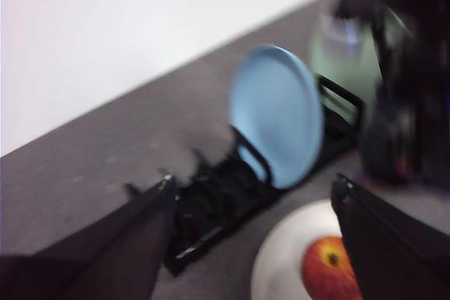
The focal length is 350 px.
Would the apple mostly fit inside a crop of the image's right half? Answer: yes
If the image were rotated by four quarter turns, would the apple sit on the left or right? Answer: right
